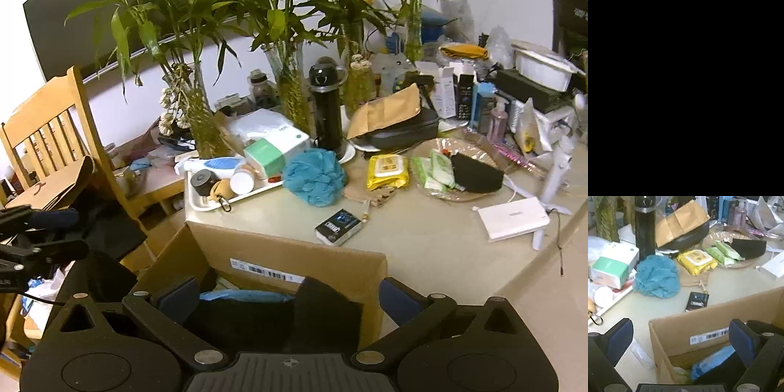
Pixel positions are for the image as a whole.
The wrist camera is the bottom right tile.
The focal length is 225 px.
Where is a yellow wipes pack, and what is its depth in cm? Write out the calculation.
Position in the image: (697, 259)
Edges: (683, 267), (710, 255)
Apparent size = √((710 − 683)² + (267 − 255)²) = 30 px
Actual size ≈ 9.2 cm
Distance = focal length × actual size ÷ apparent size = 225 × 9.2 ÷ 30 = 69.0 cm
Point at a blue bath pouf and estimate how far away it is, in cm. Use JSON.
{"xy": [657, 276], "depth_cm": 56.1}
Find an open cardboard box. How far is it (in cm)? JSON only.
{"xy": [747, 309], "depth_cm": 36.8}
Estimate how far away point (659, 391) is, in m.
0.06
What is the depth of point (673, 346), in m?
0.35
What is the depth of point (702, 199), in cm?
96.9
